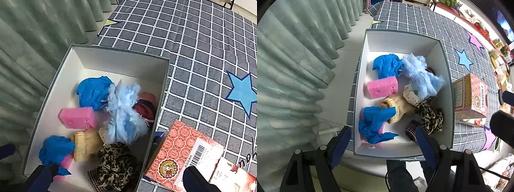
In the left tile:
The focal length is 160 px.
Please work out how wide the leopard-print scrunchie at (117,164) is. Use cm. Leave out the unit. 9.4
How far is the pink foam roll at (78,118) from the red patterned carton at (189,158) (cm)? Leave out the unit. 21.3
Which object, the leopard-print scrunchie at (117,164) or the grey checked tablecloth at (205,48), has more distance to the camera? grey checked tablecloth
Find the real distance, not the image one, between the grey checked tablecloth at (205,48) and the fluffy light-blue cloth at (125,117). Use cm. Leave out the unit. 30.6
